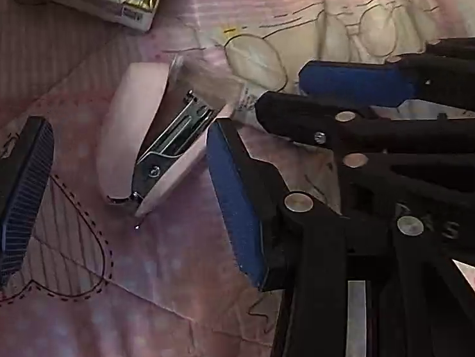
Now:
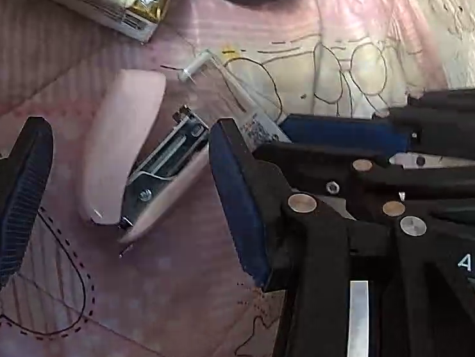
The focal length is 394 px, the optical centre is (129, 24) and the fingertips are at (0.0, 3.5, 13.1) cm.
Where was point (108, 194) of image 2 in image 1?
[118, 173]
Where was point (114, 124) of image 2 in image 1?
[121, 111]
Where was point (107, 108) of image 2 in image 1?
[115, 96]
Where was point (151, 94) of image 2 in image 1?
[153, 82]
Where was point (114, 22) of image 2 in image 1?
[116, 16]
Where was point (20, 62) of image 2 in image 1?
[36, 62]
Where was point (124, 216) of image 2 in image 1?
[135, 191]
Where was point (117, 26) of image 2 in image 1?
[119, 20]
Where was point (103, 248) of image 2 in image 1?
[120, 217]
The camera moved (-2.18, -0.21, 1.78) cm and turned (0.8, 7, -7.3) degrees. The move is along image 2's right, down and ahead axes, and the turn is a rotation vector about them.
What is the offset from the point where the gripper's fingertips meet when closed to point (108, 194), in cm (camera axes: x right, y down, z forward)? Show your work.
Same point in image 1: (118, 173)
Lens distortion: large, but it mostly cancels out here
Without the rotation = (118, 173) rotated by (-0.8, -7, 7.3) degrees = (50, 176)
Shift in x = 50 − 108 = -58 px
Pixels from centre = 50 − 129 = -79 px
Depth = (focal length × move right − pixels from centre × move ahead) ÷ shift = (394 × (-2.18) − (-79) × 1.78) ÷ (-58) = (-858.92 − (-140.62)) ÷ (-58) = -718.3 ÷ (-58) = 12.4 cm
Right of the camera ≈ -0.7 cm
Down from the camera ≈ 5.7 cm
Offset = (right, down, depth) − fingertips = (-0.7, 5.7, 12.4) − (0.0, 3.5, 13.1) = (-0.7, 2.2, -0.7) cm
Between the fingers? no
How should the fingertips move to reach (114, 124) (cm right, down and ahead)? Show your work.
Same point in image 1: (121, 111)
Lens distortion: small
Without the rotation = (121, 111) rotated by (-0.8, -7, 7.3) degrees = (61, 113)
Shift in x = 61 − 114 = -53 px
Pixels from centre = 61 − 129 = -68 px
Depth = (focal length × move right − pixels from centre × move ahead) ÷ shift = (394 × (-2.18) − (-68) × 1.78) ÷ (-53) = (-858.92 − (-121.04)) ÷ (-53) = -737.88 ÷ (-53) = 13.9 cm
Right of the camera = (x − centre x) × depth ÷ focal length = (114 − 129) × 13.9 ÷ 394 = -0.5 cm
Down from the camera = (y − centre y) × depth ÷ focal length = (124 − 24) × 13.9 ÷ 394 = 3.5 cm
Offset = (right, down, depth) − fingertips = (-0.5, 3.5, 13.9) − (0.0, 3.5, 13.1) = (-0.5, 0.0, 0.8) cm
Between the fingers? maybe
